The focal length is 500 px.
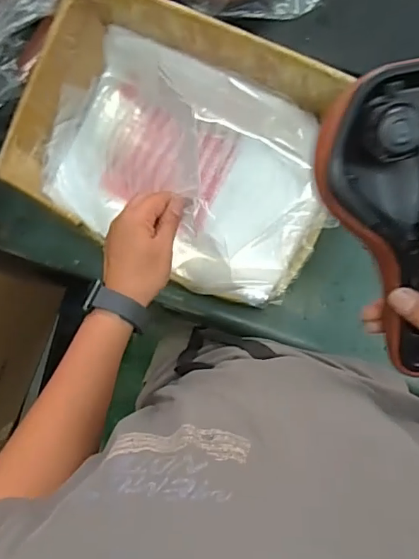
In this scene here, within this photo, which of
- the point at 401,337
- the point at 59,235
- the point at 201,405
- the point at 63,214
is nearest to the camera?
the point at 201,405

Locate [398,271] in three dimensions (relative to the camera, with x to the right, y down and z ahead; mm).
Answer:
(155, -6, 420)

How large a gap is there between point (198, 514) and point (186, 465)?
3.4 centimetres

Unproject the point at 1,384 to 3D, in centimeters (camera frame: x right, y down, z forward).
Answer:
(-42.7, 21.5, 98.9)

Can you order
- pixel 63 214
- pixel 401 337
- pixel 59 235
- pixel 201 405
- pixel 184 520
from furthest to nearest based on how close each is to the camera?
pixel 59 235
pixel 63 214
pixel 401 337
pixel 201 405
pixel 184 520

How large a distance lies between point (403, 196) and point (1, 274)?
2.527 ft

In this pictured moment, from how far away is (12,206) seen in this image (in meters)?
0.91

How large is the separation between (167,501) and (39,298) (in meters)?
0.92

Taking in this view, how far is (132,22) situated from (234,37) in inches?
7.07

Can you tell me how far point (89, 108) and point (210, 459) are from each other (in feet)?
2.19

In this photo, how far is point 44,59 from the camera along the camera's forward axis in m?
0.68

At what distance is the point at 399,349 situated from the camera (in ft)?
1.45

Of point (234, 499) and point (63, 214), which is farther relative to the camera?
point (63, 214)

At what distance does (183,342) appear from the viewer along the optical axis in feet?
2.54

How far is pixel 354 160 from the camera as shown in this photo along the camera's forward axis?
1.352 feet

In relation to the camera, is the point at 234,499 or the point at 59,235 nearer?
the point at 234,499

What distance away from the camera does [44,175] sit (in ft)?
2.56

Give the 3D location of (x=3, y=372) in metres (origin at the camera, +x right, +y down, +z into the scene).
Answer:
(-0.423, 0.191, 0.997)

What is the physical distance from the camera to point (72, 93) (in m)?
0.77

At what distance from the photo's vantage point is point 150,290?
0.50 m

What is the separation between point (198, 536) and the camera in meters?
0.22

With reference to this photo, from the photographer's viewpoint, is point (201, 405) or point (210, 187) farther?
point (210, 187)

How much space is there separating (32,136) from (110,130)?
128mm
